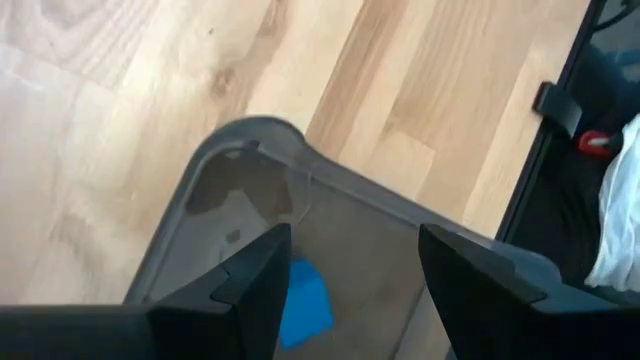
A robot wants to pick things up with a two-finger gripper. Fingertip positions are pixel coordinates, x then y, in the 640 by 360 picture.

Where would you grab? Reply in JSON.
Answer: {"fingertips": [[546, 142], [569, 81]]}

